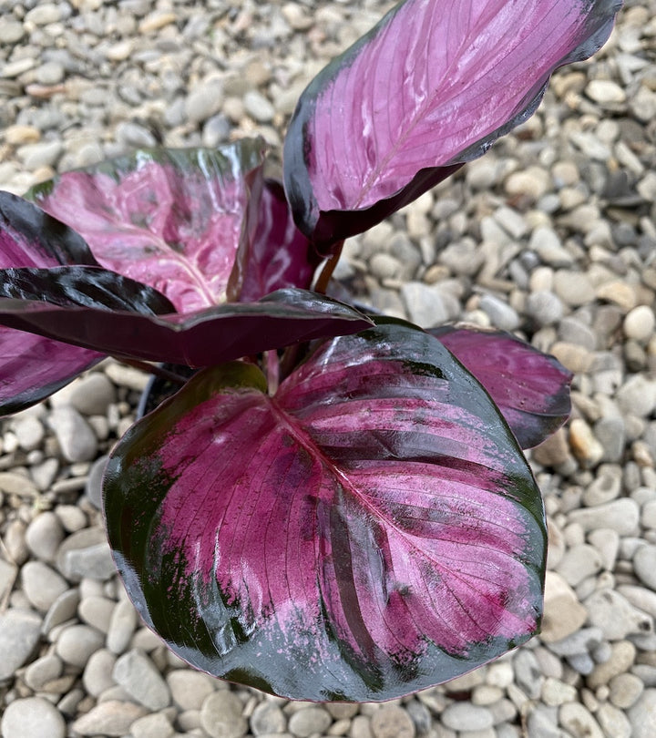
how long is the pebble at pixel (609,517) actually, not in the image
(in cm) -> Approx. 2.6 centimetres.
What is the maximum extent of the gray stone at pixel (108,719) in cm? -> Approx. 2.5 centimetres.
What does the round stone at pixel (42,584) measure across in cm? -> Approx. 1.4 centimetres.
